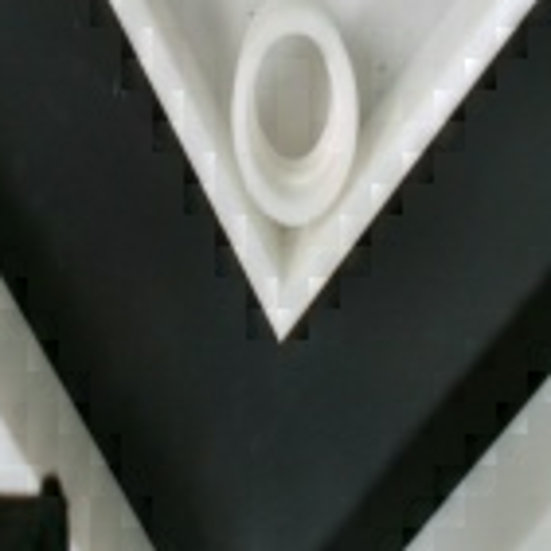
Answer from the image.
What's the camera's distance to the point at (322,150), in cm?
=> The camera sees the point at (322,150) at a depth of 17.5 cm.
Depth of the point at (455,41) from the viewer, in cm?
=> The point at (455,41) appears at a camera distance of 16.4 cm.
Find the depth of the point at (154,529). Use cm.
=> The camera is separated from the point at (154,529) by 21.4 cm.
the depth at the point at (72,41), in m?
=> The z-distance from the camera to the point at (72,41) is 0.181 m.
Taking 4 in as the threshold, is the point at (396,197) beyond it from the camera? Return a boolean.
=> True
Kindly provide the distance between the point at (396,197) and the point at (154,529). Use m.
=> The point at (396,197) and the point at (154,529) sit about 0.103 m from each other.
